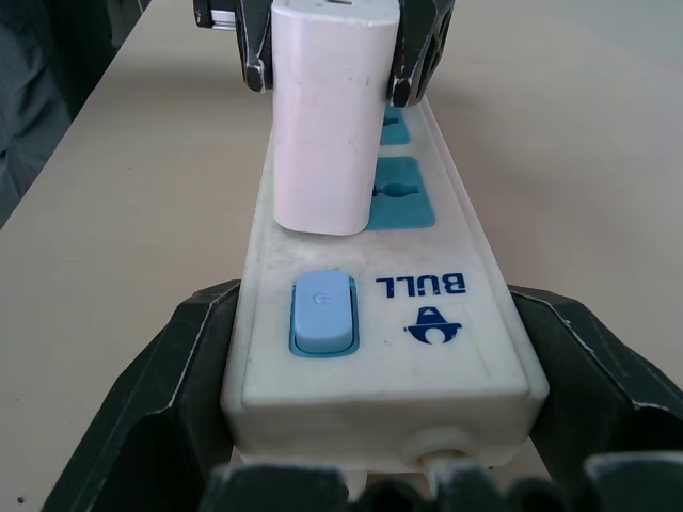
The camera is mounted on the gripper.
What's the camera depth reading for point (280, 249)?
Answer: Around 9.6 cm.
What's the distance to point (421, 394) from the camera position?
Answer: Around 7.0 cm.
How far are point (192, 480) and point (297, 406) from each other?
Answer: Around 1.9 cm.
